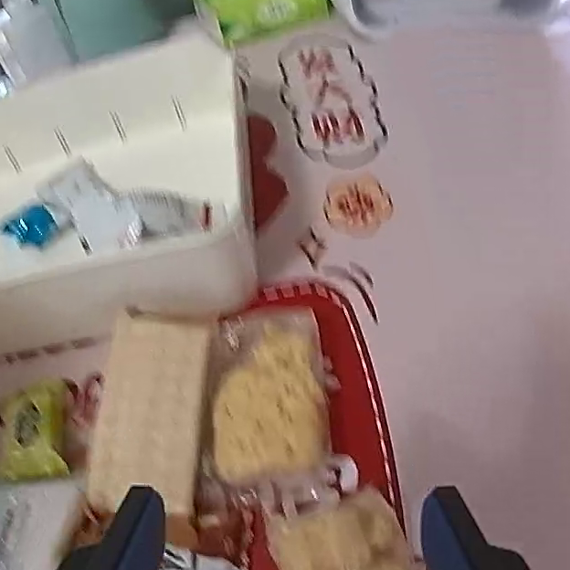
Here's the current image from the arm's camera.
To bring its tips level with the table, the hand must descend 16.6 cm.
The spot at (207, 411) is 2.8 cm above the table.
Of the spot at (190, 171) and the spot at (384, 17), the spot at (384, 17) is higher.
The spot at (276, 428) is 3.1 cm above the table.
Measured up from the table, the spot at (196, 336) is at 4.1 cm.
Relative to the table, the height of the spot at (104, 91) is 6.0 cm.
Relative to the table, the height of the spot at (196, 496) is 2.4 cm.
